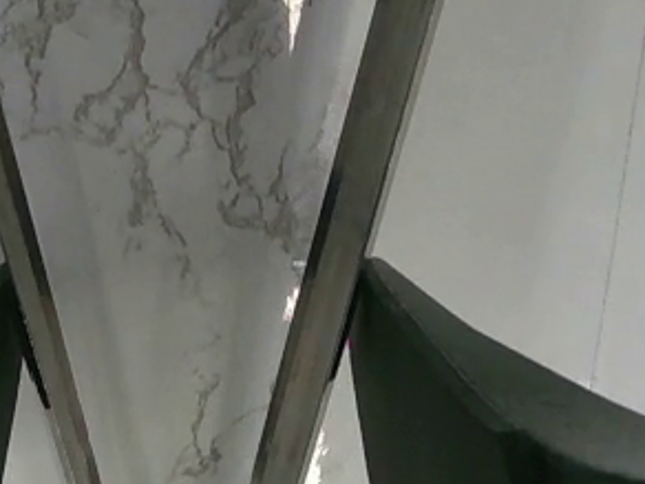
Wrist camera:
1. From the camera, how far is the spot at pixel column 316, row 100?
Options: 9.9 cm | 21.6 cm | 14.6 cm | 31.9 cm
14.6 cm
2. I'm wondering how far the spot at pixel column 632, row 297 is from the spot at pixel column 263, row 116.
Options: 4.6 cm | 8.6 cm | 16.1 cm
8.6 cm
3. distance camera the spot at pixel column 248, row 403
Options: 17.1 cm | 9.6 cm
17.1 cm
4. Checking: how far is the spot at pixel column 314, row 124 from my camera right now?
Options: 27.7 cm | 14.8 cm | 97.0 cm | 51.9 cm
14.8 cm
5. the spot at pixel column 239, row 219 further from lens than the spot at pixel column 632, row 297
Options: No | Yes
No
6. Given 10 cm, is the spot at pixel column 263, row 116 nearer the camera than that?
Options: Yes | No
No
